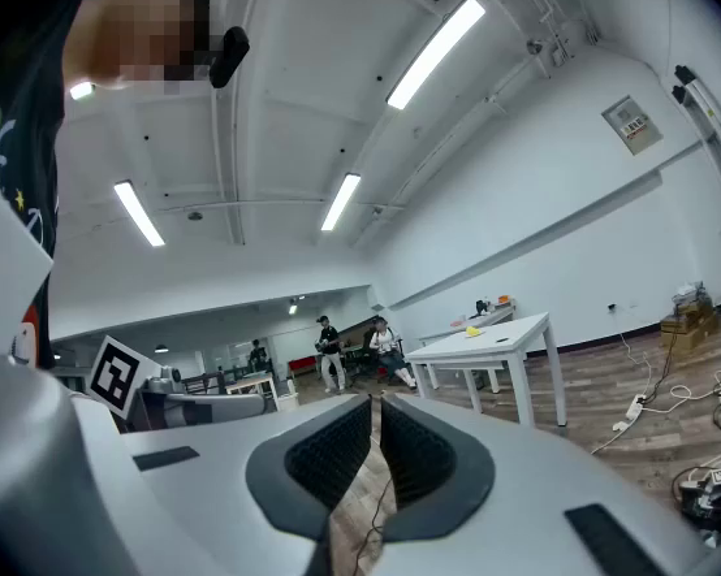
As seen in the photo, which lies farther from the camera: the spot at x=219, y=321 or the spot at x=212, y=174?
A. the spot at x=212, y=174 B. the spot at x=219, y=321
B
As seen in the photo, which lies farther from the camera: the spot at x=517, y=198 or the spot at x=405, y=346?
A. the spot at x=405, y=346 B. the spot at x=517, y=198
A
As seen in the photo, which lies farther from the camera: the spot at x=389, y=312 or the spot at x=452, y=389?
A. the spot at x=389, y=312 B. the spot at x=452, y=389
A
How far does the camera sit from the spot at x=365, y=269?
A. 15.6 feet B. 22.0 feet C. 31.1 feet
A
